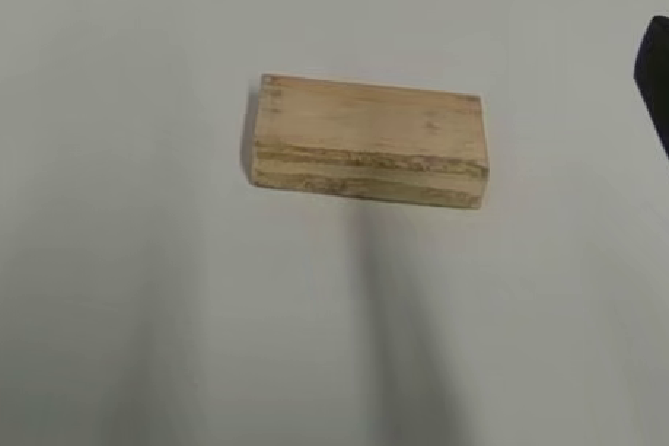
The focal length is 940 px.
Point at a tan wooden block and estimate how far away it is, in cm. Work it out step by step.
Location: (369, 142)
Edge pixels: (253, 129), (485, 153)
Size in pixels = √((485 - 253)² + (153 - 129)²) = 233 px
True size ≈ 5.9 cm
Depth = focal length · true size / size in pixels = 940 · 5.9 / 233 = 23.8 cm
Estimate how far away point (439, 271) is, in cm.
23.0
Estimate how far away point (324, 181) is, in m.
0.244
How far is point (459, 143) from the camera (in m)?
0.241
